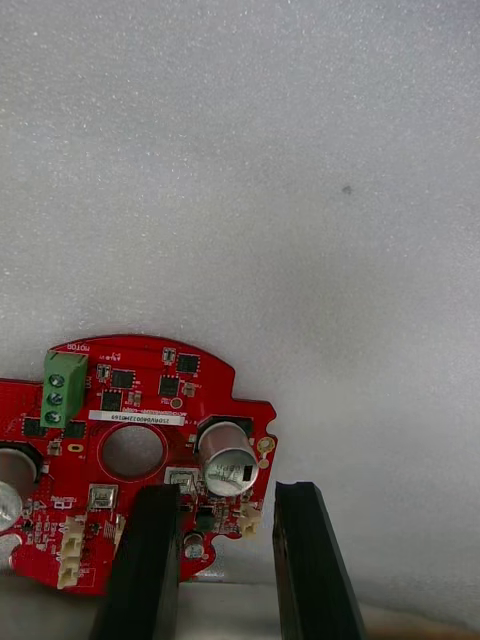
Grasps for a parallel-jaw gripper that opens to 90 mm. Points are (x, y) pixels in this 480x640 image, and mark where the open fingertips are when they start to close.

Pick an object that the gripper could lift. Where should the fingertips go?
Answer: [[5, 387], [125, 382]]

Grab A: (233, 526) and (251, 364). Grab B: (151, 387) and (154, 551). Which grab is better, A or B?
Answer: A

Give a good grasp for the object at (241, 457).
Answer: [[165, 472], [281, 428]]

